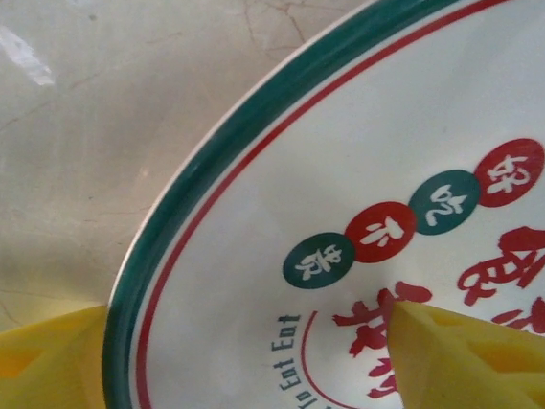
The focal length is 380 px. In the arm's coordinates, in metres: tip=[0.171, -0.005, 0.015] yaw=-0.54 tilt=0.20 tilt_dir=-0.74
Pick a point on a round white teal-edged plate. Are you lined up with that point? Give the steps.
Round white teal-edged plate: at (381, 141)
Going straight down, the gripper lands at: (254, 322)
Error right in the picture ≈ 0.022 m
Error up in the picture ≈ 0.049 m
Picture right, in the arm's axes = (cos(yaw), sin(yaw)) = (cos(-0.54), sin(-0.54)) = (0.858, -0.514)
Picture up, in the arm's axes = (-sin(yaw), cos(yaw)) = (0.514, 0.858)
Move = error right * picture right + error up * picture up = 0.022 * (0.858, -0.514) + 0.049 * (0.514, 0.858) = (0.044, 0.031) m
New position = tip + move = (0.171, -0.005) + (0.044, 0.031) = (0.215, 0.026) m
Length of the move = sqrt(0.044^2 + 0.031^2) = 0.054 m
Lined up (within 0.02 m)? 0.054 >= 0.02, so no
